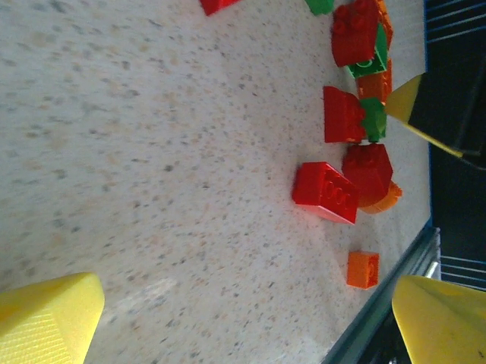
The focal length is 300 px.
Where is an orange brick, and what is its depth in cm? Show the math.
Position in the image: (363, 263)
Opposite edges: (362, 288), (364, 252)
Span in pixels = √((364 - 362)² + (288 - 252)²) = 36 px
Real span ≈ 3.4 cm
Depth = focal length · real span / span in pixels = 300 · 3.4 / 36 = 28.3 cm
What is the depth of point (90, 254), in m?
0.12
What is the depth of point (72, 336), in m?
0.08
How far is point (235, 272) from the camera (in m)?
0.17
